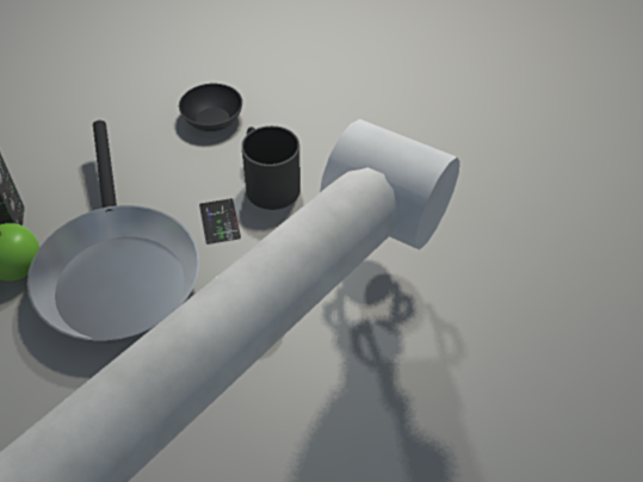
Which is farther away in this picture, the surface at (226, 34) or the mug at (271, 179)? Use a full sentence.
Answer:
Of the surface at (226, 34) and the mug at (271, 179), the camera is farther from the surface at (226, 34).
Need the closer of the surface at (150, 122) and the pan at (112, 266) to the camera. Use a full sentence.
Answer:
In this photo, of the surface at (150, 122) and the pan at (112, 266), the one closer to the camera is the pan at (112, 266).
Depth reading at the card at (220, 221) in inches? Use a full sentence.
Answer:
Seen from the camera, the card at (220, 221) lies at a depth of 46.1 in.
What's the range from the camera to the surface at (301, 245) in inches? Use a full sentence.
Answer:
Along the camera's viewing axis, the surface at (301, 245) is 27.8 in out.
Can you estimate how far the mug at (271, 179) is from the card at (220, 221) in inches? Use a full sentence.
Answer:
The estimated distance from the mug at (271, 179) to the card at (220, 221) is 4.2 in.
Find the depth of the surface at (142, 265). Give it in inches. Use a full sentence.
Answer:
The camera is separated from the surface at (142, 265) by 43.7 in.
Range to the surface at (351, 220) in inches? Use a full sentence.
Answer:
In camera coordinates, the surface at (351, 220) has a depth of 29.2 in.
